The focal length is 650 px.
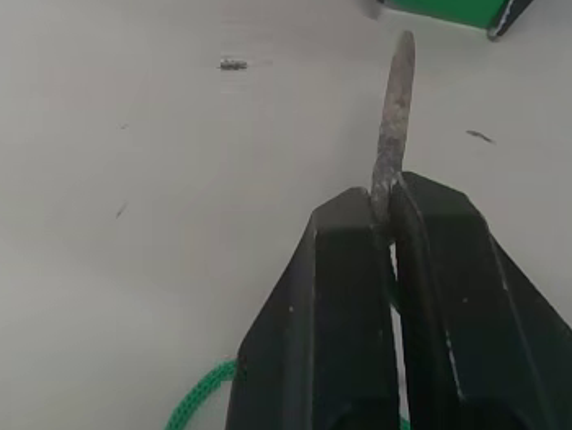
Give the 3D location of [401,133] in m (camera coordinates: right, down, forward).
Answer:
(0.023, -0.017, 0.129)

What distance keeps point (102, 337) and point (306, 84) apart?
77 mm

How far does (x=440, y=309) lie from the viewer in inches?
2.57

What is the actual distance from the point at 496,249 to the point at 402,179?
0.021 m

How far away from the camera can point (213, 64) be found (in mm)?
165

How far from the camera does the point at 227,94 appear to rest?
6.33 inches

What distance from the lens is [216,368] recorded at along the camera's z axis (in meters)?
0.133

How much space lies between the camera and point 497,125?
160mm

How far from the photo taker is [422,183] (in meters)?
0.088

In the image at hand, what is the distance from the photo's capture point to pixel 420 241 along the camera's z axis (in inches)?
2.90

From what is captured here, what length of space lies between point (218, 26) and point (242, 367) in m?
0.122

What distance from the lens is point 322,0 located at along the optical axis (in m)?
0.177

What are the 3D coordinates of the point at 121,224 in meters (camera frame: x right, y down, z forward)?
(-0.036, 0.002, 0.145)
